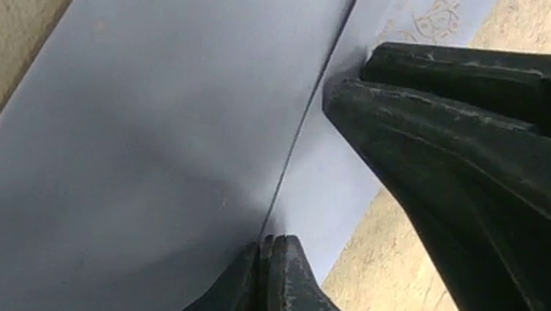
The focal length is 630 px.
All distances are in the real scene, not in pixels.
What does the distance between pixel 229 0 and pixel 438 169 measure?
0.160 ft

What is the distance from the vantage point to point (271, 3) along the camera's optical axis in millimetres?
116

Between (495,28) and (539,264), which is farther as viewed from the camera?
(495,28)

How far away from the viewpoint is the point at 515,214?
10.1 centimetres

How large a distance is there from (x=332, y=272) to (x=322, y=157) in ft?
0.16

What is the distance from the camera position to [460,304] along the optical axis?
0.13 meters

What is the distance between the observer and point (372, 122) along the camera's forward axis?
12.5 centimetres

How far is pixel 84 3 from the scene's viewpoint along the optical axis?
0.09m

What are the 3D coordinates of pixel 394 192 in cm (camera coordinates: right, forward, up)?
(2.6, 13.4, -0.8)

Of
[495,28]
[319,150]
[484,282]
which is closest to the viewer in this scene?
[484,282]

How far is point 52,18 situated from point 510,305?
0.09 metres

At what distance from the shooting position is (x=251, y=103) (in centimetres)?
12.5

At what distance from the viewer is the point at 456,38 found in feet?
0.55

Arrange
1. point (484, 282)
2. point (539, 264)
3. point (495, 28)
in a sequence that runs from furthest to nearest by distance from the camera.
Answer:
point (495, 28)
point (484, 282)
point (539, 264)

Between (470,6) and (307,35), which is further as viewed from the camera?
(470,6)

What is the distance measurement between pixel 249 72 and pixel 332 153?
41 millimetres

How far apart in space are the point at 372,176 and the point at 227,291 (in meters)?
0.07

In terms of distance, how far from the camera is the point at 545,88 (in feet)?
0.36

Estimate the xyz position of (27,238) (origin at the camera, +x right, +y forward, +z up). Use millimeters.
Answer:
(-39, 102, -13)

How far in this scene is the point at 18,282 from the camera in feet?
0.34

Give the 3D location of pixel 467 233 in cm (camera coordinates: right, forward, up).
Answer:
(3.7, 12.0, -1.5)

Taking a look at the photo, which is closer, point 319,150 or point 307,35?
point 307,35
